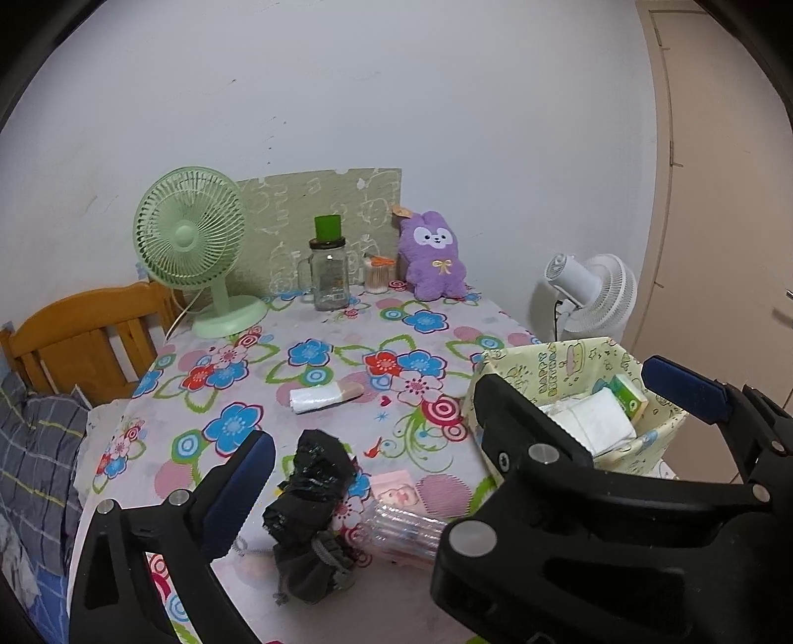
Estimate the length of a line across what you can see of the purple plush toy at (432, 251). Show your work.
Physical size ≈ 12.3 cm
Edges: (405, 259), (457, 244)
Apparent size = √((457 - 405)² + (259 - 244)²) = 54 px
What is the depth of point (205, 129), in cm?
44.3
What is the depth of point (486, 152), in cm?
65.4
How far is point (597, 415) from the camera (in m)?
0.27
